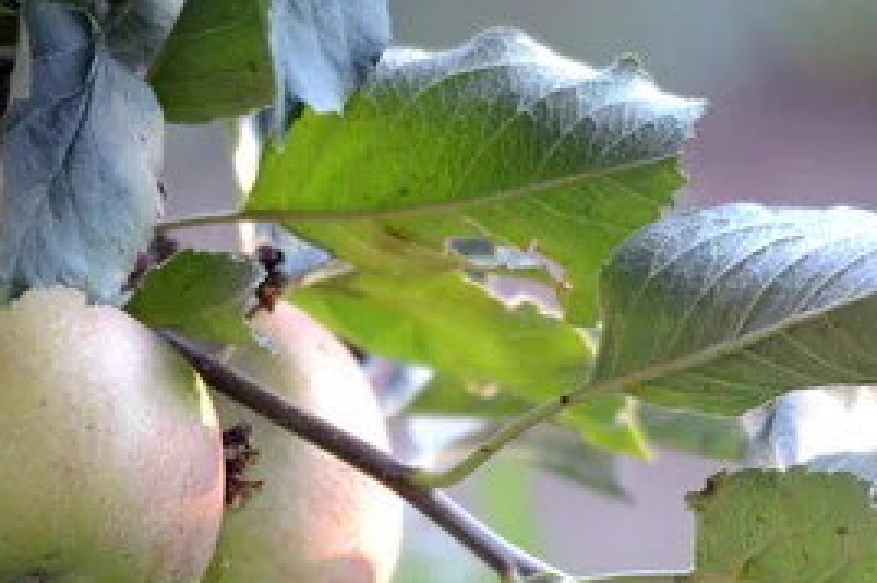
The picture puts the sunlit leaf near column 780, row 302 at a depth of 59 centimetres.
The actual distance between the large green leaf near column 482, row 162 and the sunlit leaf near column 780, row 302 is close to 7 centimetres.
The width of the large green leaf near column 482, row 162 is 5 centimetres.
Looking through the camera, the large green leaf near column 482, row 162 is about 64 centimetres away.
